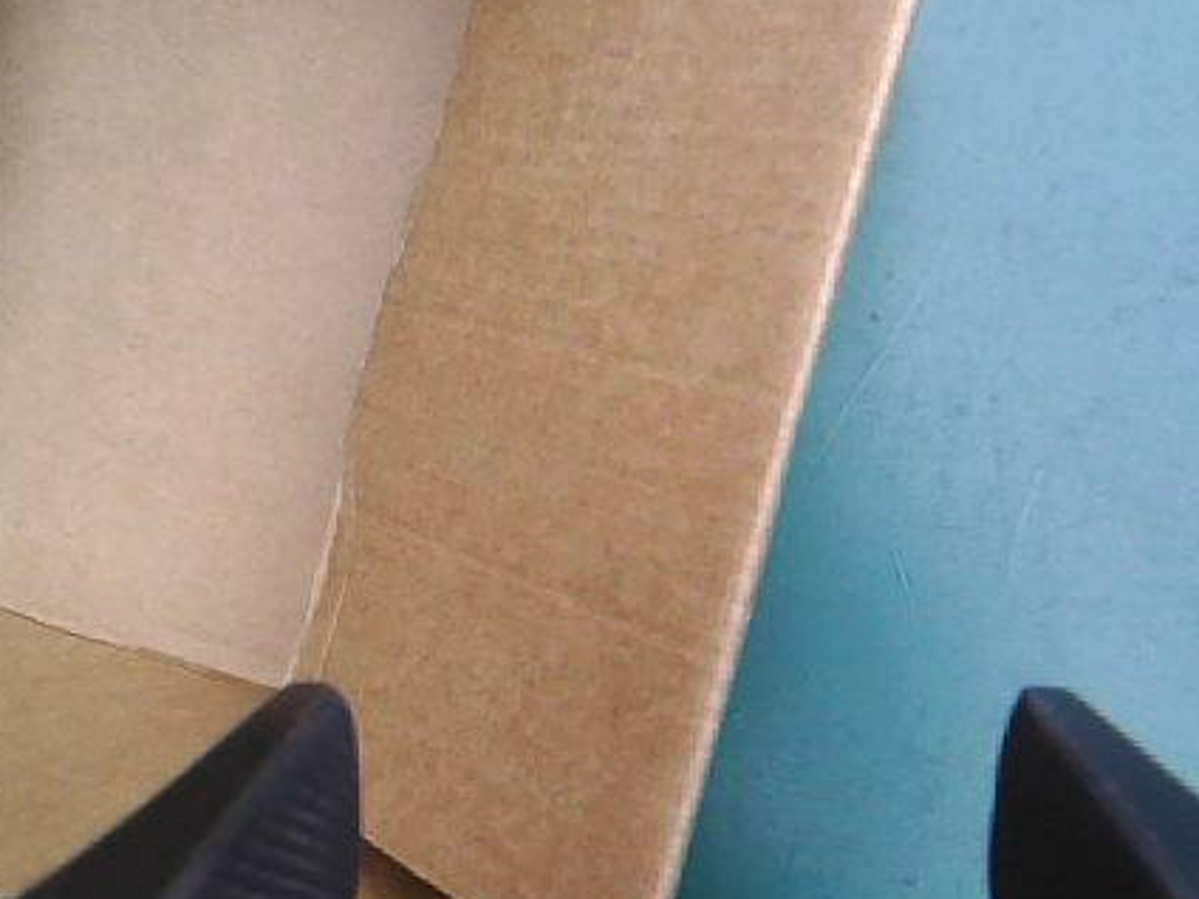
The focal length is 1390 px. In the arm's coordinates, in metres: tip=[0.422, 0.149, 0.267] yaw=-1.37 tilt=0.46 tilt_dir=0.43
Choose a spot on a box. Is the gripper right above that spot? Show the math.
Box: pixel (303, 272)
Going straight down, the gripper lands at: (714, 709)
Offset right in the picture ≈ -0.102 m
Offset up in the picture ≈ 0.080 m
Picture right, in the arm's axes = (cos(yaw), sin(yaw)) = (cos(-1.37), sin(-1.37)) = (0.199, -0.980)
Picture up, in the arm's axes = (-sin(yaw), cos(yaw)) = (0.980, 0.199)
Move = offset right × picture right + offset up × picture up = -0.102 × (0.199, -0.980) + 0.080 × (0.980, 0.199) = (0.058, 0.116) m
Target = tip + move = (0.422, 0.149) + (0.058, 0.116) = (0.480, 0.265) m
Length of the move = √(0.058² + 0.116²) = 0.130 m
Lined up (within 0.02 m)? 0.130 ≥ 0.02, so no
